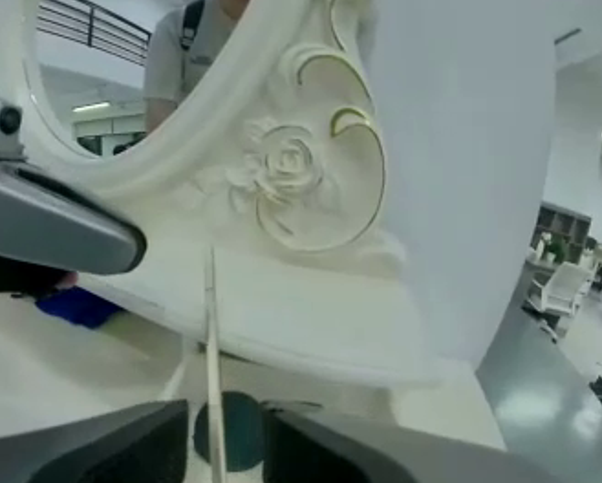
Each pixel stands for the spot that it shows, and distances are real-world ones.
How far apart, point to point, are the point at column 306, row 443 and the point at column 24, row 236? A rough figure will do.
About 14 centimetres.
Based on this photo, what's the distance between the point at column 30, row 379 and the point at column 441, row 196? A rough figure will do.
About 43 centimetres.
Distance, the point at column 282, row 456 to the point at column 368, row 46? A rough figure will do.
About 29 centimetres.
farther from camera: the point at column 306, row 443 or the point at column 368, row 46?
The point at column 368, row 46.
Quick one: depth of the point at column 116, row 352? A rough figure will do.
About 22 centimetres.
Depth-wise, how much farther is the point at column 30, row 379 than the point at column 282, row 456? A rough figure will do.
About 7 centimetres.
